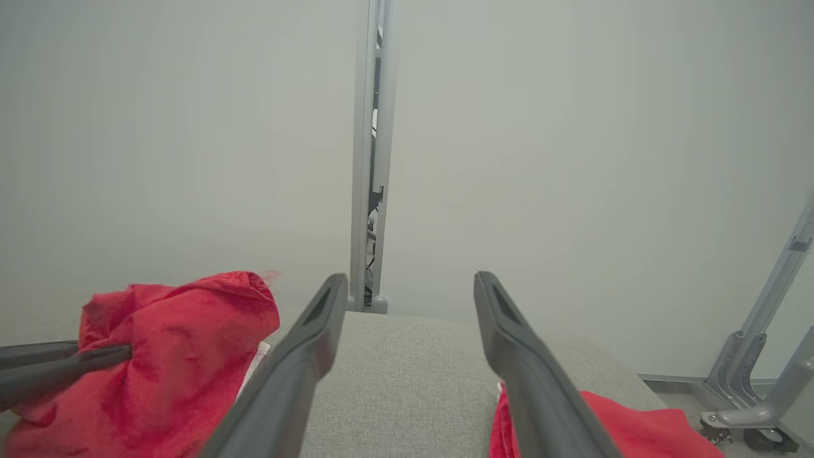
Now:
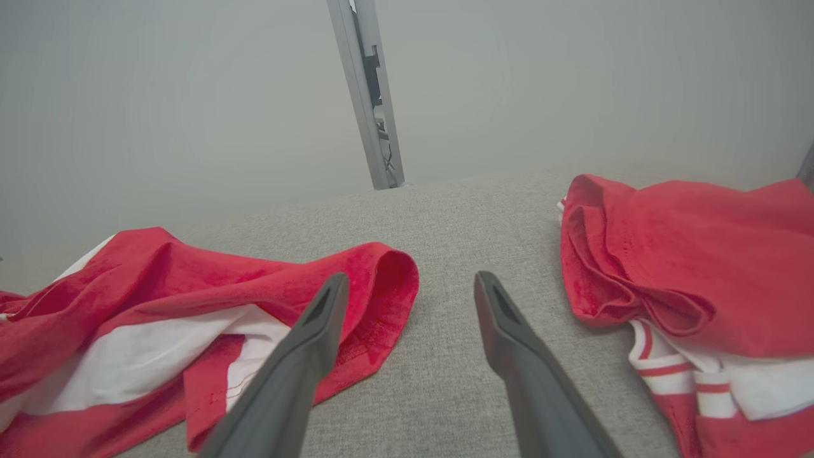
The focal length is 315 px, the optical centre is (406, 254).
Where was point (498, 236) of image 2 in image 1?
[446, 401]
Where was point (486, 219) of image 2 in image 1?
[439, 378]
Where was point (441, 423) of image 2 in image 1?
out of view
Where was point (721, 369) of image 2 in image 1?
out of view
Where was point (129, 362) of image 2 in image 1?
out of view
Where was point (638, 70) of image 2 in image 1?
[588, 253]
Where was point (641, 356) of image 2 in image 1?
out of view
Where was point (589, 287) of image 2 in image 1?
out of view
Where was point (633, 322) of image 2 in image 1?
out of view
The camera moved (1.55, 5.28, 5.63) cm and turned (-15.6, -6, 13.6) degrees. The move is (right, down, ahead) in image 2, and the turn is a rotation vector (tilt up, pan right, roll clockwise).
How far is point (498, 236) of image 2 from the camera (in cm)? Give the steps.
Same point in image 1: (446, 401)
Lens distortion: small
With the camera's turn undone = (446, 401) rotated by (15.6, 6, -13.6) degrees = (498, 293)
Parallax in y = 293 - 236 = 57 px
Pixels from centre = 293 - 254 = 39 px
Depth = (focal length · move down - pixels from centre · move ahead) / parallax = (315 · 5.28 - 39 · 5.63) / 57 = (1663.2 - 219.57) / 57 = 1443.63 / 57 = 25.3 cm
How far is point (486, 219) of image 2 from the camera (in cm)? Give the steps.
Same point in image 1: (439, 378)
Lens distortion: small
With the camera's turn undone = (439, 378) rotated by (15.6, 6, -13.6) degrees = (487, 274)
Parallax in y = 274 - 219 = 55 px
Pixels from centre = 274 - 254 = 20 px
Depth = (focal length · move down - pixels from centre · move ahead) / parallax = (315 · 5.28 - 20 · 5.63) / 55 = (1663.2 - 112.6) / 55 = 1550.6 / 55 = 28.2 cm
